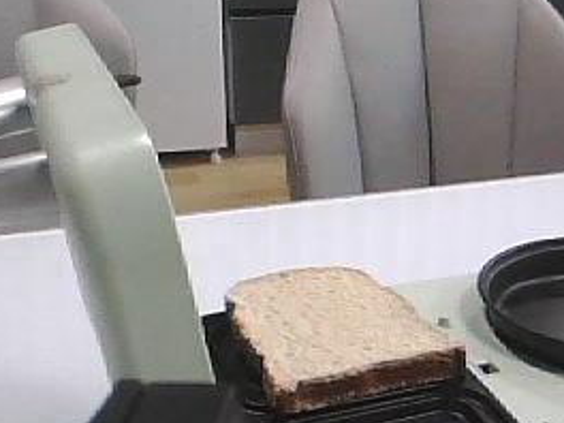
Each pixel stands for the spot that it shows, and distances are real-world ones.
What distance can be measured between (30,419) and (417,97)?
0.96m

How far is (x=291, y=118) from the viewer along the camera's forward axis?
1.37 meters

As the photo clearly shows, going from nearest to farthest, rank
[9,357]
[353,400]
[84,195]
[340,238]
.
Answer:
[84,195], [353,400], [9,357], [340,238]

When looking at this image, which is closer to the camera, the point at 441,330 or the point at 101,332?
the point at 101,332

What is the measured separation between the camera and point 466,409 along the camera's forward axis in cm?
54.0

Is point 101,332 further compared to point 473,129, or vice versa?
point 473,129

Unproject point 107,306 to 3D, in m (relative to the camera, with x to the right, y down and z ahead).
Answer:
(-0.056, 0.031, 0.355)

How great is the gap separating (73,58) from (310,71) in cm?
94.2

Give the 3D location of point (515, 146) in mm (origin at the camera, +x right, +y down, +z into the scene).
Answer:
(338, -95, 1494)

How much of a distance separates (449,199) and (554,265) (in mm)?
316

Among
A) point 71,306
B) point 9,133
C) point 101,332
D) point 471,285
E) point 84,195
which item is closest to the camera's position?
point 84,195

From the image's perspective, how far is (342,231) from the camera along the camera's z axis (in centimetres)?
92.5

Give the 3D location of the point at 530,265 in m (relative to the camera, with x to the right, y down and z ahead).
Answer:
(0.164, 0.036, 0.678)

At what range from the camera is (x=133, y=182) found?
0.35m

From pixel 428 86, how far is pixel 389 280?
0.74 metres

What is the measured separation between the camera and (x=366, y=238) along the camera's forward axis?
90.8 cm

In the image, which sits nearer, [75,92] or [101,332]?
[101,332]

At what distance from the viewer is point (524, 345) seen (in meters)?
0.58

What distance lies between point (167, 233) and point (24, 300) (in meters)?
0.49

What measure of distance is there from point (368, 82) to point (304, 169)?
0.18 meters

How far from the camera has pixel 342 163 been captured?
143.2 cm

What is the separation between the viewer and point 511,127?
1.50 metres

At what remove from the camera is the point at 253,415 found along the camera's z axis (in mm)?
544
